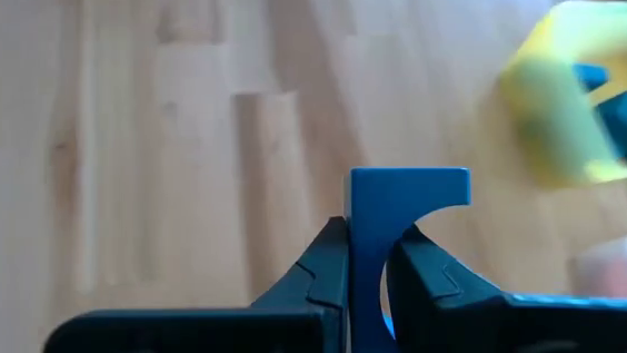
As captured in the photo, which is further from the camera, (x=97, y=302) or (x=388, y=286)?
(x=97, y=302)

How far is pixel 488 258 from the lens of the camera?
251 millimetres

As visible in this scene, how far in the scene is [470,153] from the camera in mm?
271

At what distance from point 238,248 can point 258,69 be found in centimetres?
12.4

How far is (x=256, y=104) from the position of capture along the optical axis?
24.6 centimetres

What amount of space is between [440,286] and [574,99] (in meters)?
0.25

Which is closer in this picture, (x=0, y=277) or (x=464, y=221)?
(x=0, y=277)

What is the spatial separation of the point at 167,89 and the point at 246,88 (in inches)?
1.99

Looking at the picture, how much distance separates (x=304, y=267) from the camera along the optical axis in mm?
73

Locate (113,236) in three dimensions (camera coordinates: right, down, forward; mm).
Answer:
(-112, 34, 207)

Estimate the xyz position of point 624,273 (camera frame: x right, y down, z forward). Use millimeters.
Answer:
(239, 75, 265)

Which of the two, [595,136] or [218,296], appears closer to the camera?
[218,296]

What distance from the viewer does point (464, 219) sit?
0.835 ft

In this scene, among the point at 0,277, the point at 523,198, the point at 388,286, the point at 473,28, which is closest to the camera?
the point at 388,286

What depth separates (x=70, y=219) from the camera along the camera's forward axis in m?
0.20

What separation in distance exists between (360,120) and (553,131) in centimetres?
14.5

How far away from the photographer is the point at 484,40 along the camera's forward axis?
12.05 inches

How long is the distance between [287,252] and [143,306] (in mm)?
83

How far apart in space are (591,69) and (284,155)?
0.867 ft

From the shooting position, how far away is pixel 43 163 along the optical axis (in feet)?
0.69

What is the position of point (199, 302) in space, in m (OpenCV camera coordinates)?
(-0.064, 0.071, 0.206)

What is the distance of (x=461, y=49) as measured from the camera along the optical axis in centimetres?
29.7

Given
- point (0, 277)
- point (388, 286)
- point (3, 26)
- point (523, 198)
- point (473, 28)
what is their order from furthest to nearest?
1. point (473, 28)
2. point (523, 198)
3. point (3, 26)
4. point (0, 277)
5. point (388, 286)
